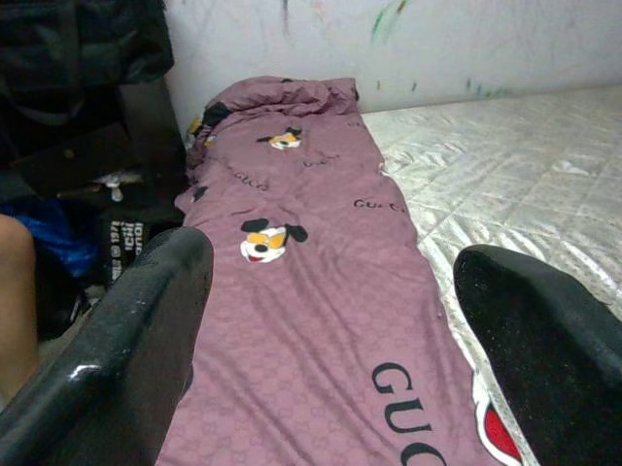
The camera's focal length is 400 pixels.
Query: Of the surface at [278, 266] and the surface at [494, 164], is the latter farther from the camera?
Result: Yes
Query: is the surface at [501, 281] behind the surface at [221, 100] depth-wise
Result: No
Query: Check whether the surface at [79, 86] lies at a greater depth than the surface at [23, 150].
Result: No
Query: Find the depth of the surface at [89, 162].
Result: About 97.9 centimeters
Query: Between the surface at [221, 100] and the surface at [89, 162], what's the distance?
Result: About 44.0 centimeters
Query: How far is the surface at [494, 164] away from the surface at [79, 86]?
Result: About 94.9 centimeters
